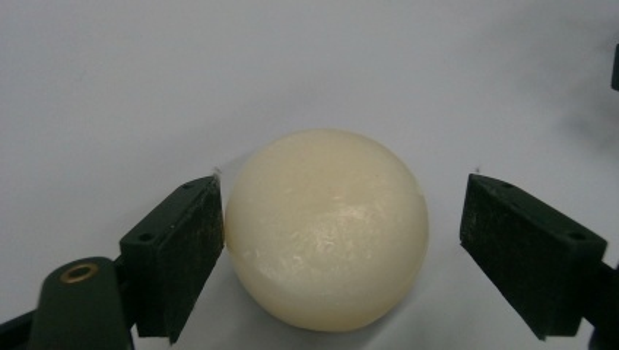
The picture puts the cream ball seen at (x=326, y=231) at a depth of 93 millimeters.
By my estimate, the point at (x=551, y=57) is 201 millimeters from the camera.
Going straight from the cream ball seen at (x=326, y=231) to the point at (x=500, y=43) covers 193 millimeters.
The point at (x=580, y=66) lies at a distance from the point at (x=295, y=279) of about 228 millimeters.
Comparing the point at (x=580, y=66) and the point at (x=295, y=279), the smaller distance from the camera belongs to the point at (x=295, y=279).
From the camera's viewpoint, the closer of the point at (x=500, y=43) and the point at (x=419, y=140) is the point at (x=419, y=140).
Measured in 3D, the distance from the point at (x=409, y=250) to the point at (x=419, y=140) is 78 millimeters.
